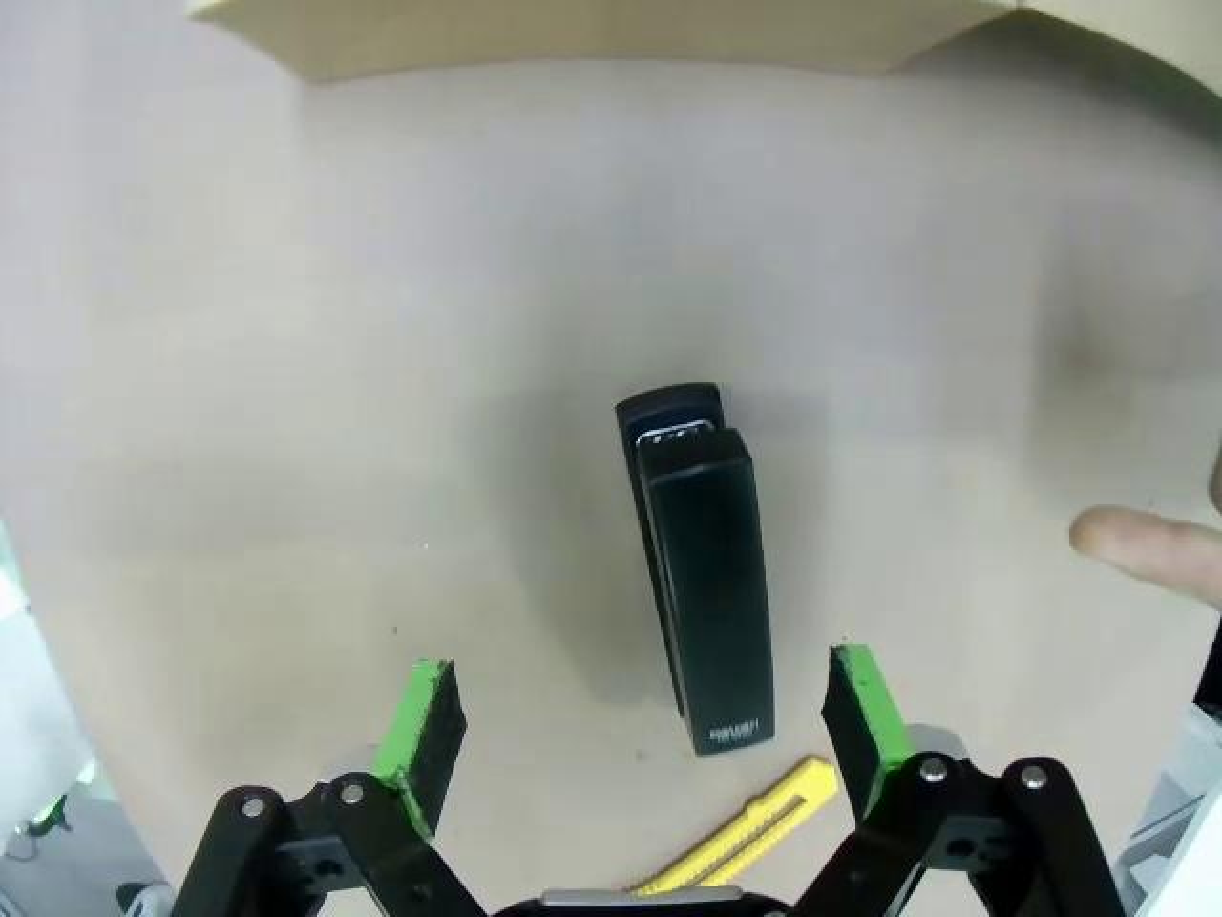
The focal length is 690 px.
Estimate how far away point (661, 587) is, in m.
0.19
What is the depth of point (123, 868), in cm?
137.3
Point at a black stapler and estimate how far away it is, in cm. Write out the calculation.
Location: (690, 463)
Endpoints: (652, 578), (762, 555)
Apparent span = sqrt((762 - 652)^2 + (578 - 555)^2) = 112 px
True span ≈ 3.1 cm
Depth = focal length * true span / apparent span = 690 * 3.1 / 112 = 19.1 cm
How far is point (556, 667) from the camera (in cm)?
24.5
